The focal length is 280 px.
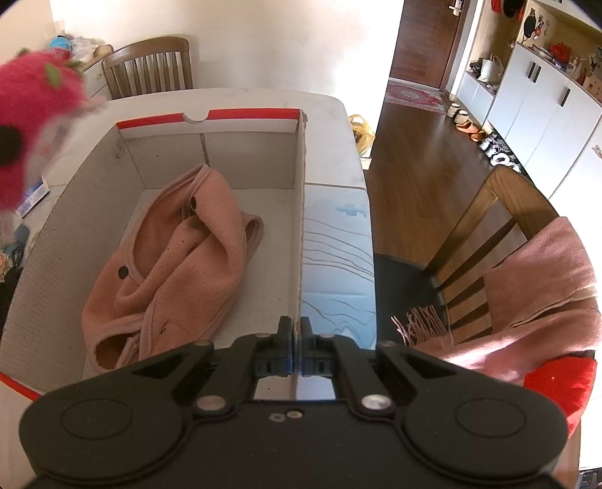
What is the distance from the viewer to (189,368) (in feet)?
0.223

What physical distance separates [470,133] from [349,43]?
5.251ft

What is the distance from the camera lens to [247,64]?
39.04 inches

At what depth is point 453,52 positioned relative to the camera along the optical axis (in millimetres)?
1879

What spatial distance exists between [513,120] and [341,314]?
2211 millimetres

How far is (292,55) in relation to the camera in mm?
955

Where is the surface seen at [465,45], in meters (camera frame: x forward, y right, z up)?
(1.680, 1.568, 1.996)

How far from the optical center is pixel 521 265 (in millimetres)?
348

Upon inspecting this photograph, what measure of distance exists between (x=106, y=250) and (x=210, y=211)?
138 mm

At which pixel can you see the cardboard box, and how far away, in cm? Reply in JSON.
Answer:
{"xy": [60, 210], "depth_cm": 17.9}

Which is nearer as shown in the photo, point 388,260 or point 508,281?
point 508,281

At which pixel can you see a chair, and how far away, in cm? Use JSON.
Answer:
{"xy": [500, 210], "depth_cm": 140.3}

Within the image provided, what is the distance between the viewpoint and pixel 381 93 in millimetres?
1078

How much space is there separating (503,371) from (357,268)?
1.054 ft

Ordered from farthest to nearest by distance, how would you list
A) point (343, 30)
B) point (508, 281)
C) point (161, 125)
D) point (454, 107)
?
1. point (454, 107)
2. point (343, 30)
3. point (508, 281)
4. point (161, 125)

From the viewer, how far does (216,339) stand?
0.229 meters

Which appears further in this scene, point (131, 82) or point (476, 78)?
point (476, 78)

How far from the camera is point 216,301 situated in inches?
8.38

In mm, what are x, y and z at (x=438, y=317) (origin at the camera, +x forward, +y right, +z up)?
(585, 329, -137)
